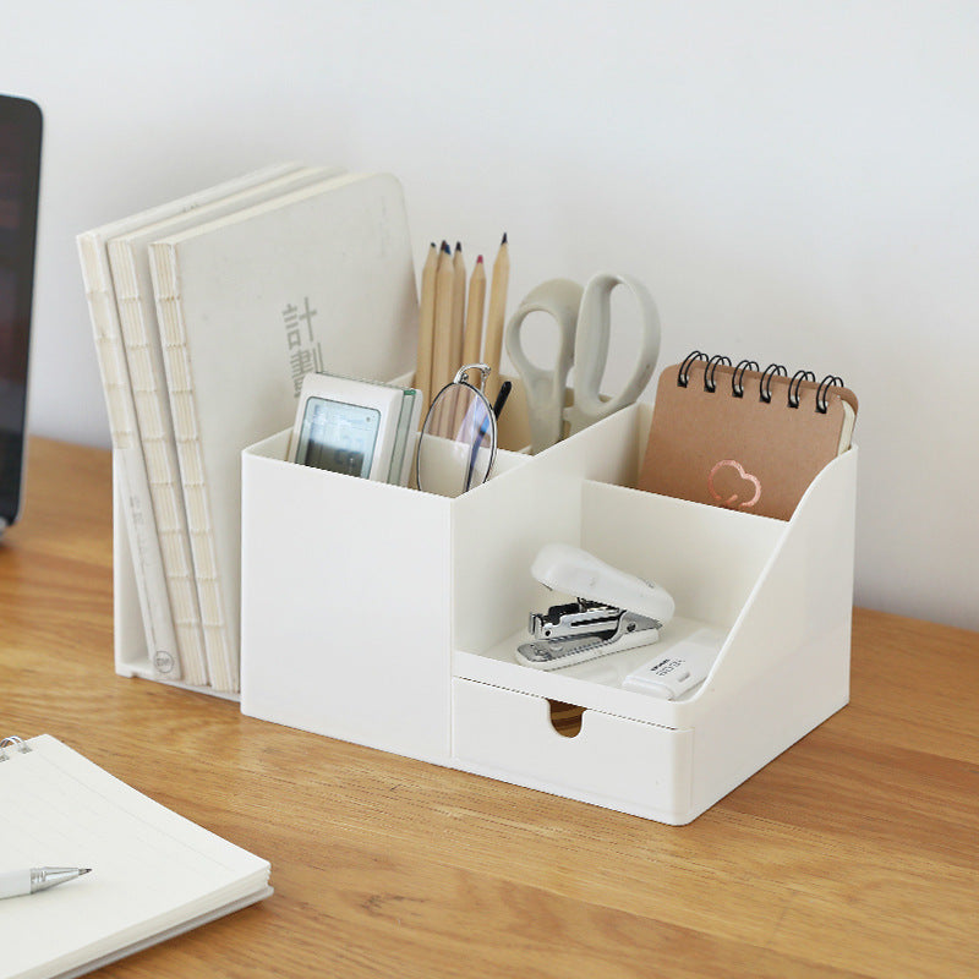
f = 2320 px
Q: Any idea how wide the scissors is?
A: About 7.1 centimetres.
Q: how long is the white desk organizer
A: Estimated 25.9 centimetres.
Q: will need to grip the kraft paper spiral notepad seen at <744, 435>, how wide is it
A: My estimate is 9.3 centimetres.
